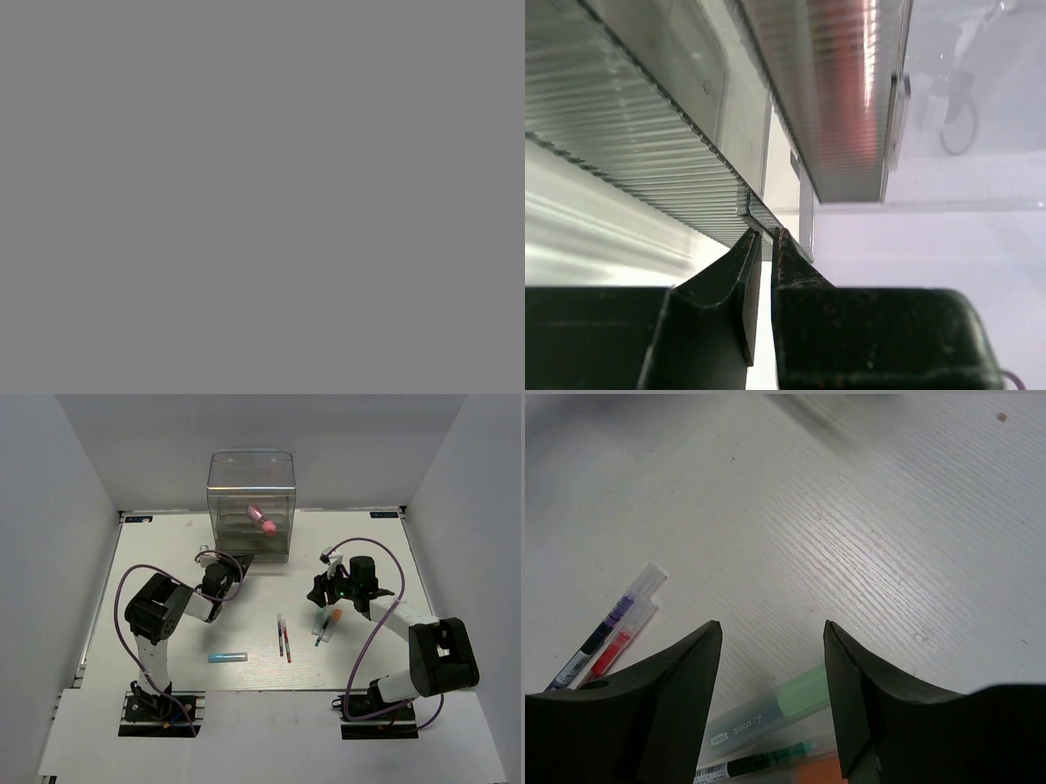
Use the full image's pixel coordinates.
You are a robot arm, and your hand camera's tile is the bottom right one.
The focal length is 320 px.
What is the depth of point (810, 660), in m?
0.214
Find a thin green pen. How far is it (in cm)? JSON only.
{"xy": [760, 761], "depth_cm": 20.6}
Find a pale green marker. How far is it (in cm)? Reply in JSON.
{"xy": [769, 710], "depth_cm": 21.1}
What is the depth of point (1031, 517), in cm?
20.0
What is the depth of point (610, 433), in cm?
26.3
